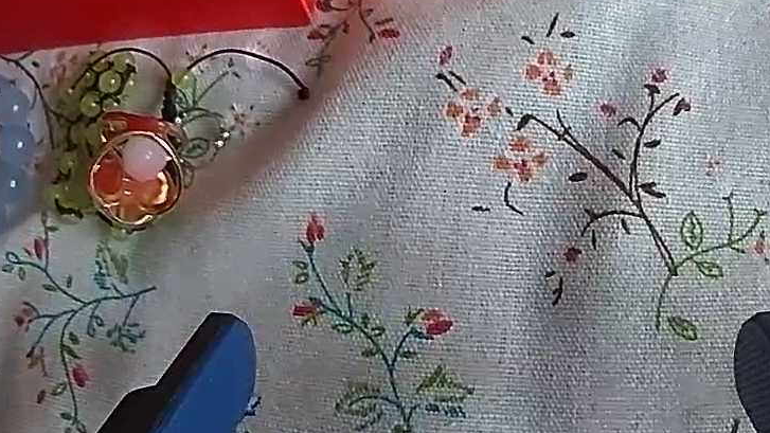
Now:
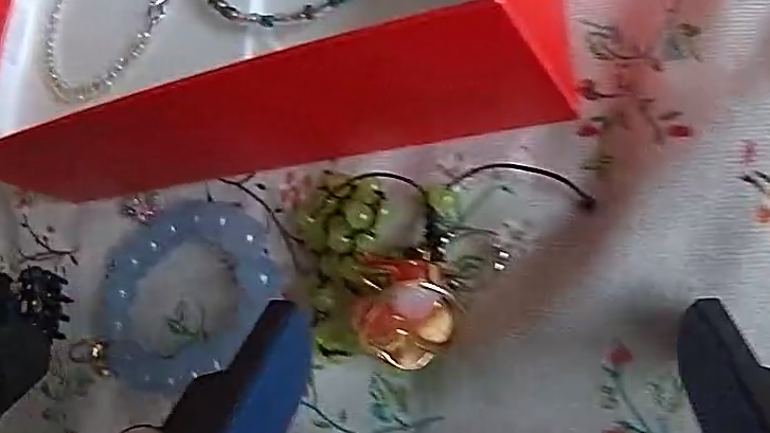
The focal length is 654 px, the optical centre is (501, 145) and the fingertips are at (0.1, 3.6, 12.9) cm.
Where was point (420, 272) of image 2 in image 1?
[145, 124]
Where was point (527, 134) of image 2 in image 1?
[265, 33]
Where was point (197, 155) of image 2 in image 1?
out of view
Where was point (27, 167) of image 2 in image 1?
out of view
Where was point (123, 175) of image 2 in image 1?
out of view
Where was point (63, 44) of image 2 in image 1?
out of view
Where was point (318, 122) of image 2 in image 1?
out of view
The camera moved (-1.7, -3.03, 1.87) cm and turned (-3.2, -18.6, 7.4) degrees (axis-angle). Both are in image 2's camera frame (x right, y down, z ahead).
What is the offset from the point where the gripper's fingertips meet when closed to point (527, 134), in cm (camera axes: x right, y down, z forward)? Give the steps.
Same point in image 1: (265, 33)
Lens distortion: small
With the camera's turn undone = (265, 33) rotated by (3.2, 18.6, -7.4) degrees = (471, 20)
Parallax in y = 20 - 134 = -114 px
Pixels from centre = 20 - 145 = -125 px
Depth = (focal length × move down - pixels from centre × move ahead) / parallax = (654 × (-3.03) - (-125) × 1.87) / (-114) = (-1981.62 - (-233.75)) / (-114) = -1747.87 / (-114) = 15.3 cm
Right of the camera = (x - centre x) × depth / focal length = (527 - 501) × 15.3 / 654 = 0.6 cm
Down from the camera = (y - centre y) × depth / focal length = (134 - 145) × 15.3 / 654 = -0.3 cm
Offset = (right, down, depth) - fingertips = (0.6, -0.3, 15.3) - (0.1, 3.6, 12.9) = (0.5, -3.9, 2.4) cm
Between the fingers? no
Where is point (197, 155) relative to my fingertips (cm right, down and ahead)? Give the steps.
Same point in image 1: out of view, so can't triangulate
Depth ≈ 15.3 cm
Right of the camera ≈ -7.7 cm
Down from the camera ≈ 0.2 cm
Offset = (right, down, depth) - fingertips = (-7.7, 0.2, 15.3) - (0.1, 3.6, 12.9) = (-7.8, -3.4, 2.4) cm
Between the fingers? no
